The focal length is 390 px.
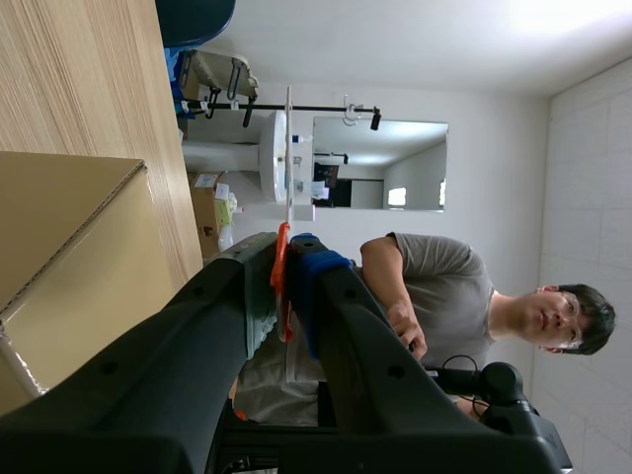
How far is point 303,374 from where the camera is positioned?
0.996m

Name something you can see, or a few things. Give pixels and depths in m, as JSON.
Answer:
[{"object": "grey shirt", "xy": [435, 277], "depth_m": 0.990}]

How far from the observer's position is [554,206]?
2335 mm

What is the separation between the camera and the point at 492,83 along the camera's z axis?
2243 millimetres

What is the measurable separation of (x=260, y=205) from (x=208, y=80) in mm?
785

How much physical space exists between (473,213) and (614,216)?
74.5cm

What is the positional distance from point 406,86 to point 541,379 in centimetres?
203.1

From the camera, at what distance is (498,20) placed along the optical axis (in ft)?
5.234

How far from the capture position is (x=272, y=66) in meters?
2.163

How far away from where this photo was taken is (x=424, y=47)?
6.122 feet

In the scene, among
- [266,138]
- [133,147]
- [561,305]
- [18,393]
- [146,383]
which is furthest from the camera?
[266,138]

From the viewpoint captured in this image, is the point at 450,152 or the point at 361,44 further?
the point at 450,152

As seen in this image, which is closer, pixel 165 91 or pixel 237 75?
pixel 165 91

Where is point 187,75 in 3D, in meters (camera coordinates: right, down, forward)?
(-0.668, -0.790, 1.902)

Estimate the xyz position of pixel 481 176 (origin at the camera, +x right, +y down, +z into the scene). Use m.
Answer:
(1.009, -0.370, 2.435)

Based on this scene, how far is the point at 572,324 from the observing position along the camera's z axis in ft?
2.910

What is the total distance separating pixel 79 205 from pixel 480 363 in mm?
1087

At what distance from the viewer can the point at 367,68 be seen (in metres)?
2.125
